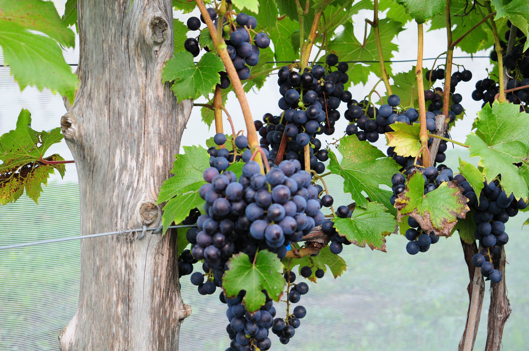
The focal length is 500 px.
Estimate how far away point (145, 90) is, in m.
0.469
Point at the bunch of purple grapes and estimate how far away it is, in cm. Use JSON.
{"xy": [305, 112], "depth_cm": 53.4}
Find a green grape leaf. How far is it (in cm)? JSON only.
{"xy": [183, 185], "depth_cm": 45.1}
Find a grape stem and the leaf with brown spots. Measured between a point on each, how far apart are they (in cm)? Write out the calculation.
Grape stem: at (421, 98), depth ≈ 53.8 cm
Leaf with brown spots: at (432, 205), depth ≈ 49.8 cm
Difference across the image ≈ 11.4 cm
Depth difference = 53.8 - 49.8 = 4.0 cm
Straight-line distance = √(difference across the image² + depth difference²) = √(11.4² + 4.0²) = 12.1 cm
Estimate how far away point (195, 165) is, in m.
0.463
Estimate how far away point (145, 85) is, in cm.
46.9
